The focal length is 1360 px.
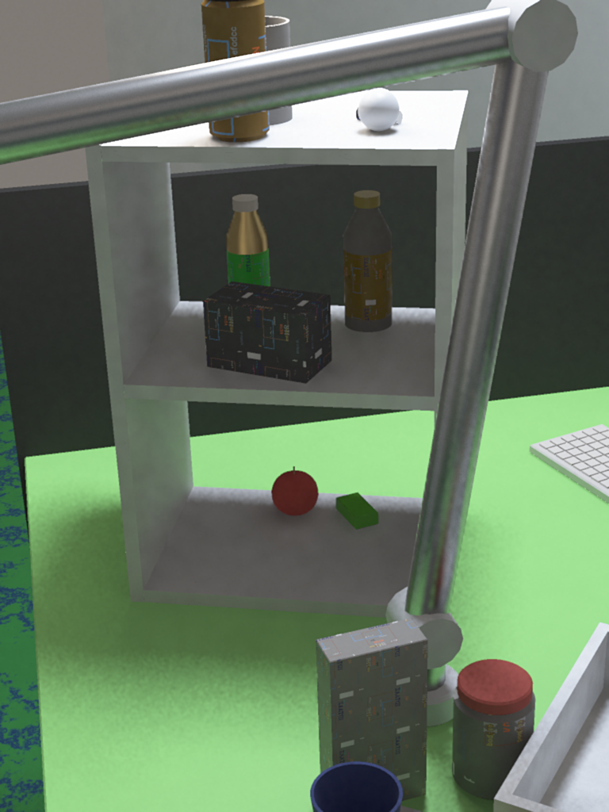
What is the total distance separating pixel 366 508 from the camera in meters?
1.736

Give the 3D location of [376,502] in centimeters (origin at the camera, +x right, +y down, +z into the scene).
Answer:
(9.4, 12.7, 178.9)

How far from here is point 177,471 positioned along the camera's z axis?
175.3cm

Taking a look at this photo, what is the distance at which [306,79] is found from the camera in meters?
1.093

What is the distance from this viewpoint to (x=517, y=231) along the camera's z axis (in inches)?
47.80

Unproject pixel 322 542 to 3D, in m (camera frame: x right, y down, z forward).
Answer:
(0.022, 0.171, 1.700)

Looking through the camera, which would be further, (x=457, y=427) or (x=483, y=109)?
(x=483, y=109)

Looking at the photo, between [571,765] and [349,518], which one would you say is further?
[349,518]

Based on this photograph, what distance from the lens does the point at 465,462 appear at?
1.291m

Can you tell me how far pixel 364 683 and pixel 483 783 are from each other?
0.546ft

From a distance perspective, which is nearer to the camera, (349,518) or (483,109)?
(349,518)

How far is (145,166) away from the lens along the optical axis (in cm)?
155.1

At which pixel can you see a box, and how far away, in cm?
[268, 331], 148.2 cm

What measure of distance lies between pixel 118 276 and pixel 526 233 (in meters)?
0.752

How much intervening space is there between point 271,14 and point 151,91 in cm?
400.4

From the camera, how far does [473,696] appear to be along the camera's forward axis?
125.4 cm

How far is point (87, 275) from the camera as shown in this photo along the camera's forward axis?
1.880 m

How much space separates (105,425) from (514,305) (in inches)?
24.84
